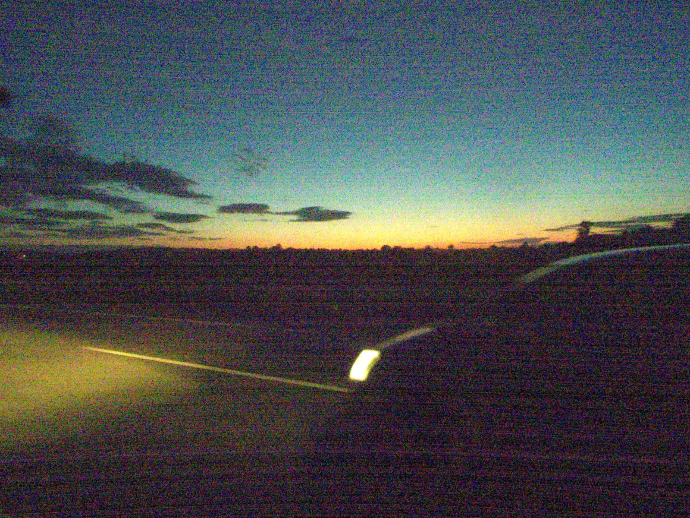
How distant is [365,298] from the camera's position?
15.5 metres

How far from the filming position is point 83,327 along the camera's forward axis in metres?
10.6

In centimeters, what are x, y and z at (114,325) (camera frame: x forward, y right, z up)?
(1104, -623, -171)

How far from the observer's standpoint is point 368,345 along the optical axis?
8311mm

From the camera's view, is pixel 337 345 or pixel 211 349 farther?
pixel 337 345

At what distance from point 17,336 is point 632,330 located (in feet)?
36.6

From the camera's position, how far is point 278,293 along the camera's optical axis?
16092 millimetres

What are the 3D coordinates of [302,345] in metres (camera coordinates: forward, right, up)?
(8.20, -0.85, -1.63)

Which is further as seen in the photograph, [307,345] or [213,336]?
[213,336]

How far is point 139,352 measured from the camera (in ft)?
24.3

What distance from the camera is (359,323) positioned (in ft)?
38.1

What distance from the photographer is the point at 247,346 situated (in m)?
8.06

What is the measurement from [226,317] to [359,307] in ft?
14.4

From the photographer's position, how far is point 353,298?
14.8 meters

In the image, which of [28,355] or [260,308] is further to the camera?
[260,308]

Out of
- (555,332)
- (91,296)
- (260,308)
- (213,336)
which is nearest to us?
(555,332)

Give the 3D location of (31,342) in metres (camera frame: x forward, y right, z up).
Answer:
(8.42, -6.54, -1.66)

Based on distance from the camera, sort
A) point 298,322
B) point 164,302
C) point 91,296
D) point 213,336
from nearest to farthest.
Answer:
point 213,336
point 298,322
point 164,302
point 91,296

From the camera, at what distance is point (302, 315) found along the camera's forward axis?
13252 millimetres

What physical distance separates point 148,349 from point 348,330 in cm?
451

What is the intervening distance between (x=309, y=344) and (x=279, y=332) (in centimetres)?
173

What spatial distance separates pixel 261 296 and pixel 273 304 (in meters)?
0.67

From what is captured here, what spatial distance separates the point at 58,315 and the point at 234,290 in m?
6.28
